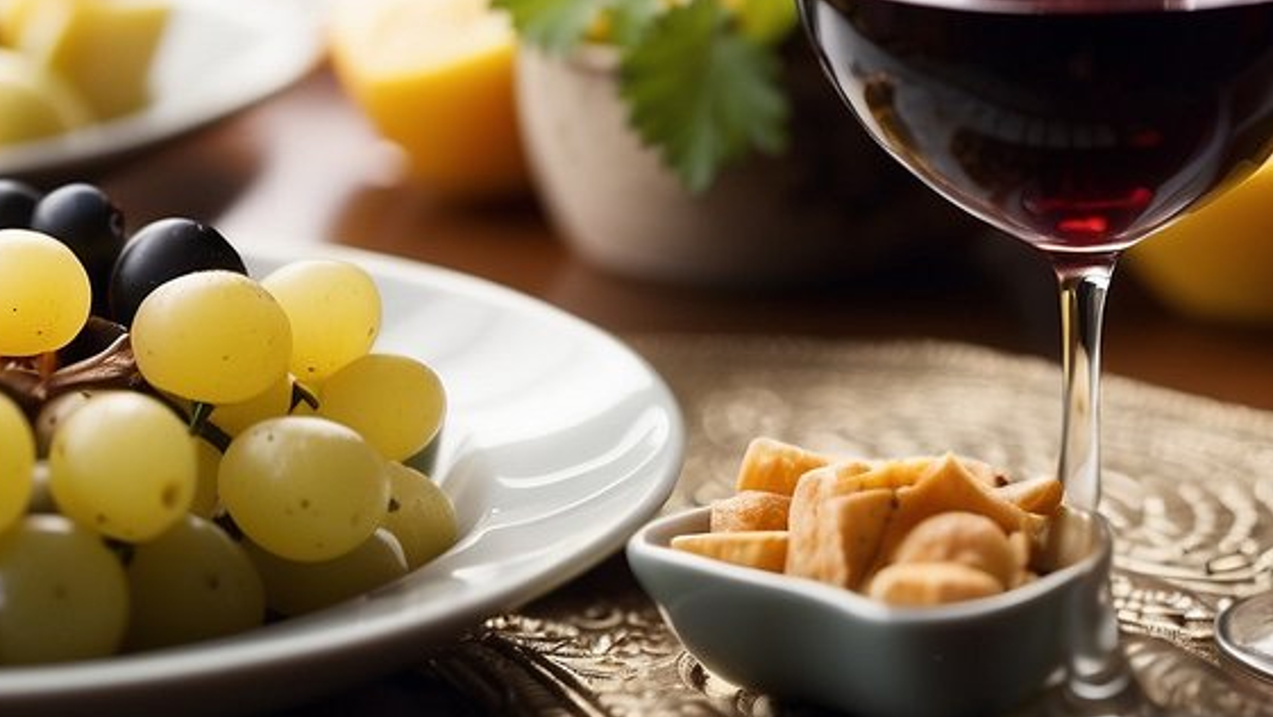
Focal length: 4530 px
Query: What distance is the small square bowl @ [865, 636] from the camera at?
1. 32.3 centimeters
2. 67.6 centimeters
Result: 2.
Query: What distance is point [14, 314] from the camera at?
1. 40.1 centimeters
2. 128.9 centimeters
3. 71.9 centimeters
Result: 3.
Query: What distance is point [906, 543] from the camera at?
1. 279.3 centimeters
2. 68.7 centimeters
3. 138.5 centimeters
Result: 2.
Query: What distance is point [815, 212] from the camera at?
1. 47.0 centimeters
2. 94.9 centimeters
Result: 2.
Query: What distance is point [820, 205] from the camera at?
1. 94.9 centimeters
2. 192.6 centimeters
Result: 1.
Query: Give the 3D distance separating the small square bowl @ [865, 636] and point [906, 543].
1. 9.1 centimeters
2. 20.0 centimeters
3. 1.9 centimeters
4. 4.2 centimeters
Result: 3.
